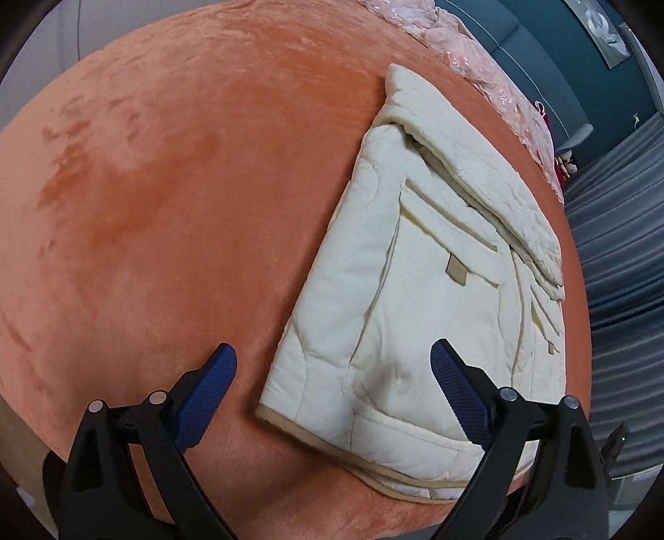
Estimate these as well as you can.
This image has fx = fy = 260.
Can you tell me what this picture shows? A black gripper with two blue-padded fingers is held over a folded cream quilted garment lying on an orange plush bed cover.
How far do you reckon the surface at (171, 137) is from the cream quilted jacket located at (431, 290)? Give it in centimetres. Round it. About 22 cm
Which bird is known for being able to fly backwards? The hummingbird can fly backwards.
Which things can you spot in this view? Quilted garment, plush bed cover, gripper fingers, pink lacy fabric, curtain, headboard
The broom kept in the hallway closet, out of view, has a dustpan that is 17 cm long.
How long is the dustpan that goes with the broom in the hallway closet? 17 cm
